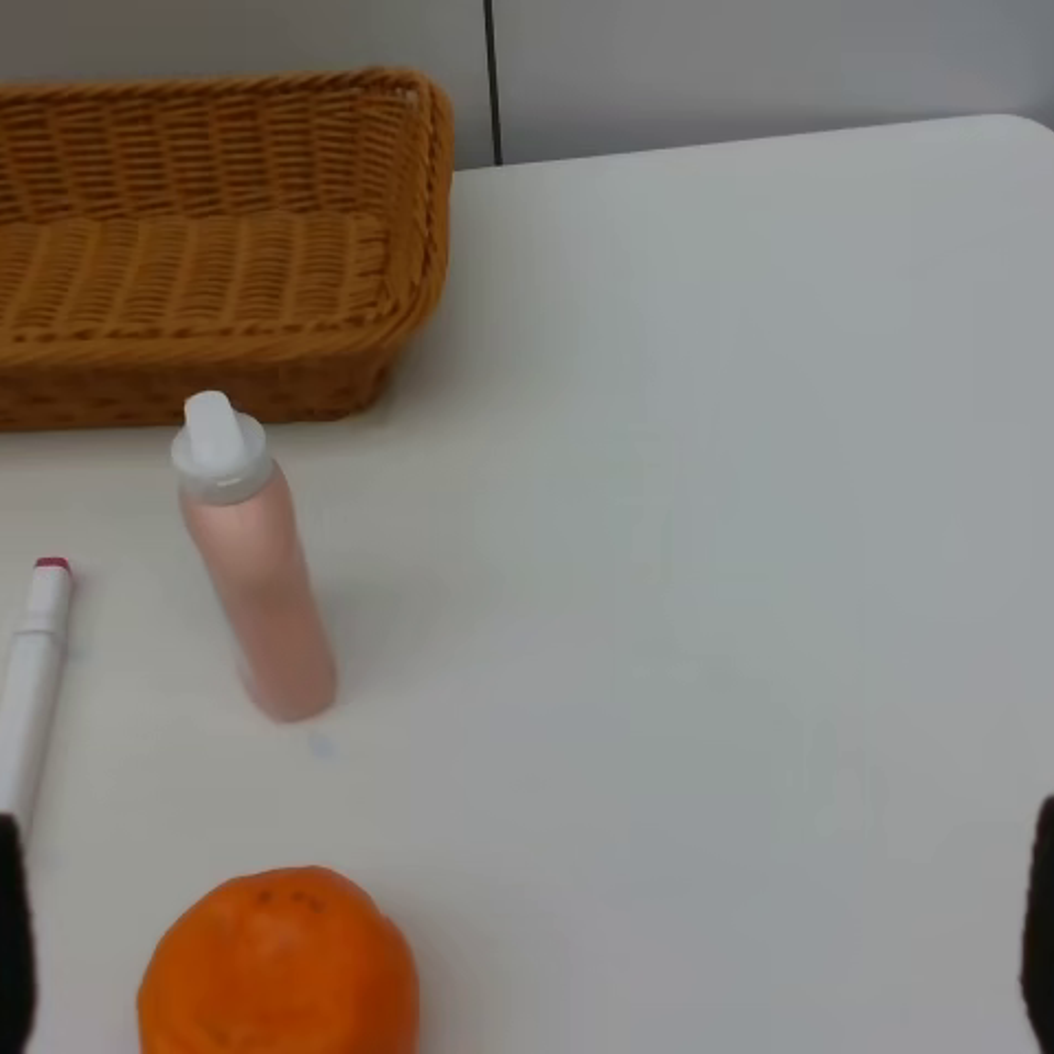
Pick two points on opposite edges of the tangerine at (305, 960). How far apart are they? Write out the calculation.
True size ≈ 6.9 cm
Endpoints: (150, 960), (413, 960)
Apparent size = 413 - 150 = 263 px
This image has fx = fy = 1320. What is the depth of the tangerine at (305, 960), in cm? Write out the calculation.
Depth = focal length * true size / apparent size = 1320 * 6.9 / 263 = 34.6 cm
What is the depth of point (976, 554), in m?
0.48
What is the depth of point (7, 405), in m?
0.53
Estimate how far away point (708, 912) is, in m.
0.40
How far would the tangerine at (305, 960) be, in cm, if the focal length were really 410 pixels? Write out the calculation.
Depth = focal length * true size / apparent size = 410 * 6.9 / 263 = 10.8 cm
